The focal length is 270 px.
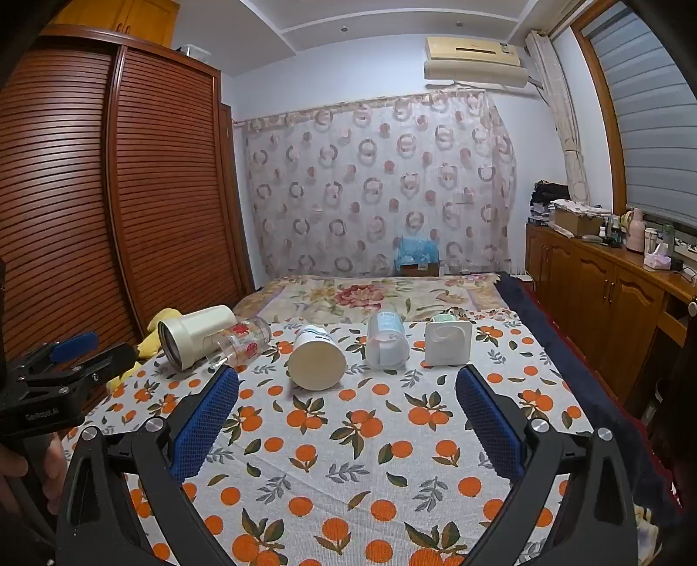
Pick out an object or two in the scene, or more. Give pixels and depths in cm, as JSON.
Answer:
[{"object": "cream tumbler", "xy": [191, 337], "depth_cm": 37.3}, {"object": "translucent plastic cup", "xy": [386, 342], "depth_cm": 34.4}]

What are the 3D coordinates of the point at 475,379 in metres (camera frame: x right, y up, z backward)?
(0.050, -0.034, -0.092)

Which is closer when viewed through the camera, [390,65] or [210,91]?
[210,91]

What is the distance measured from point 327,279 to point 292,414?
1390mm

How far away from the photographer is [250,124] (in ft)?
6.657

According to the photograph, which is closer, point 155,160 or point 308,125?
point 155,160

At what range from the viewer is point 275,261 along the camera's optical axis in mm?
2459

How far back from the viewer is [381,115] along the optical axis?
1836 mm

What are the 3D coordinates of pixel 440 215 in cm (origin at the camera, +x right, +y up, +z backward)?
(76.0, 63.6, -203.6)

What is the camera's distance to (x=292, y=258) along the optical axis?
2.419 m

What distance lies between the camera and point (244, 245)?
2.168 meters

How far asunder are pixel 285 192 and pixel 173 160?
135.8cm

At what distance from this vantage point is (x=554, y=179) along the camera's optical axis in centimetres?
165.4

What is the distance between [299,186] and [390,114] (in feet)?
3.286

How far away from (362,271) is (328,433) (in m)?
2.108

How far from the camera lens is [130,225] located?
73.6cm

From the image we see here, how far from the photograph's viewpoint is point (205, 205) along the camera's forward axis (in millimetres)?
1178

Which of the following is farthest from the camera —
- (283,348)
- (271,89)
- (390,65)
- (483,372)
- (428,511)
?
(271,89)
